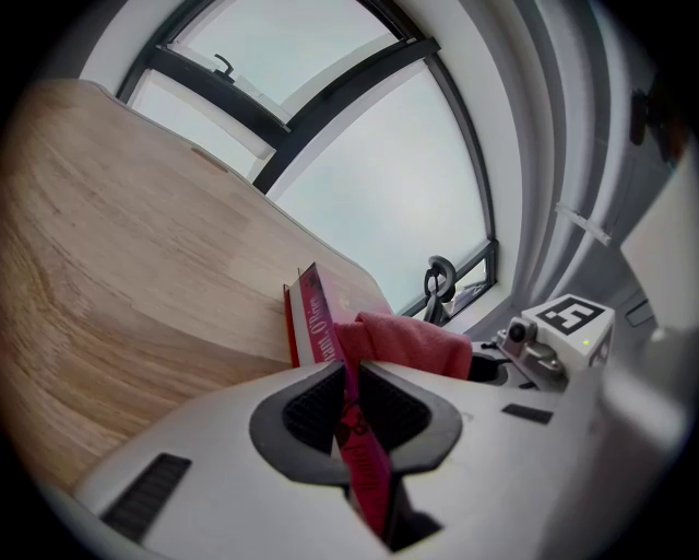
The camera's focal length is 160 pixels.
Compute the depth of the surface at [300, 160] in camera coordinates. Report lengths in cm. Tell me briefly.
Maybe 66.7 cm.
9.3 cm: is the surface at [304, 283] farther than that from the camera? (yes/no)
yes
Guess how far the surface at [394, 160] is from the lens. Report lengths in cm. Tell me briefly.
Maybe 76.2 cm.
